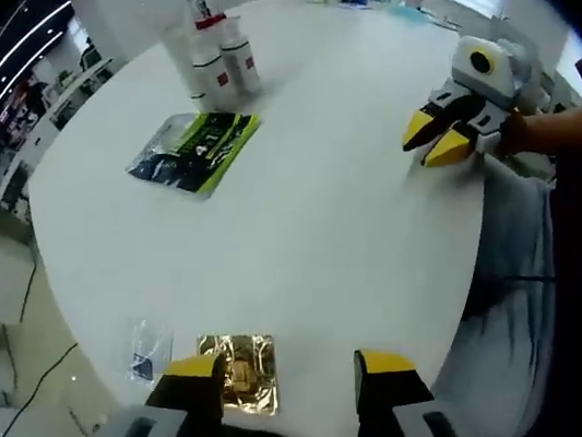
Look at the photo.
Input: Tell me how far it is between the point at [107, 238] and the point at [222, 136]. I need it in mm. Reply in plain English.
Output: The estimated distance from the point at [222, 136] to the point at [107, 238] is 181 mm.
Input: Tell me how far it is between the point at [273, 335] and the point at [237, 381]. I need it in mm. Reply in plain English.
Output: The estimated distance from the point at [237, 381] to the point at [273, 335] is 46 mm.
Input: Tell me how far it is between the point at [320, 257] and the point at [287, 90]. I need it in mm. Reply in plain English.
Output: The estimated distance from the point at [287, 90] to the point at [320, 257] is 234 mm.
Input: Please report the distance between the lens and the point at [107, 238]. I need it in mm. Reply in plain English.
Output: The point at [107, 238] is at a depth of 208 mm.
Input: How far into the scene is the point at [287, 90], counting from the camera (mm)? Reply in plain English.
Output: From the look of it, the point at [287, 90] is 281 mm from the camera.
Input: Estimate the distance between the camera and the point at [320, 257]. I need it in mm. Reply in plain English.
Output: From the lens, the point at [320, 257] is about 172 mm away.
